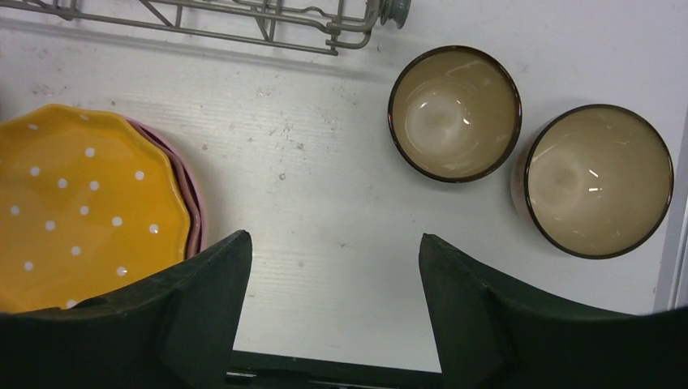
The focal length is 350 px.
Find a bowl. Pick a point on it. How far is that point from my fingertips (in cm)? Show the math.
Where the fingertips would meet: at (334, 236), depth ≈ 14.9 cm
Bowl: at (593, 170), depth ≈ 33.0 cm
Ahead = object depth − fingertip depth = 33.0 − 14.9 = 18.1 cm
Right of the fingertips ≈ 24.2 cm
Down from the fingertips ≈ -4.0 cm
Straight-line distance = √(ahead² + right² + down²) = √(18.1² + 24.2² + (-4.0)²) = 30.5 cm
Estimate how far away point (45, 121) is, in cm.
27.5
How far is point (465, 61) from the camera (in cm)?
29.5
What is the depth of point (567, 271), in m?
0.362
